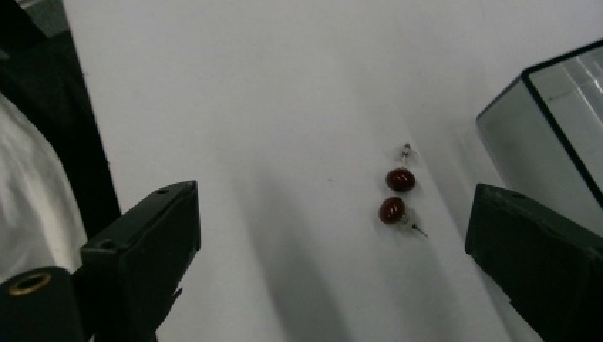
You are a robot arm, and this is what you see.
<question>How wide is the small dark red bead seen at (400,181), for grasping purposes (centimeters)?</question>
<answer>1.0 centimeters.</answer>
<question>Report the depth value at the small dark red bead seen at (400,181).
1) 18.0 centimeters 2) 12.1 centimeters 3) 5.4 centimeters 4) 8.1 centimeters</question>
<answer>2</answer>
